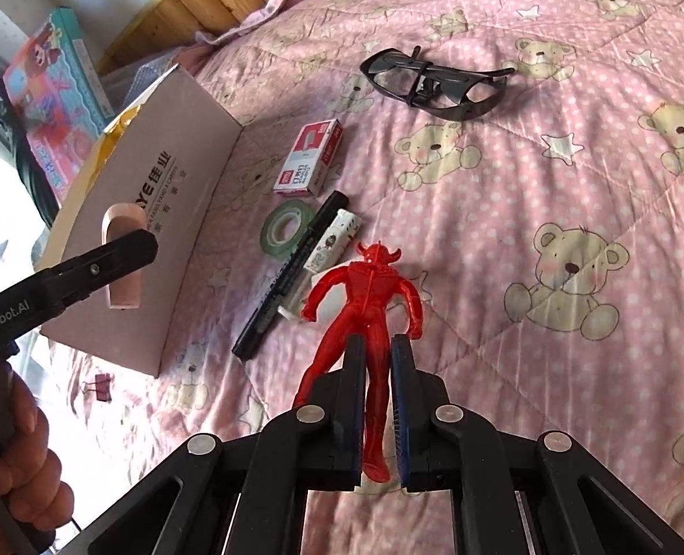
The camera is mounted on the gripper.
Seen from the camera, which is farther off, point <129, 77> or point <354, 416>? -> Point <129, 77>, it's more distant.
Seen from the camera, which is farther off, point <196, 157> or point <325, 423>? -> Point <196, 157>, it's more distant.
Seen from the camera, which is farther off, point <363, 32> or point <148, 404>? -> Point <363, 32>, it's more distant.
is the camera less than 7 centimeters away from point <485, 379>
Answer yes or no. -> No.
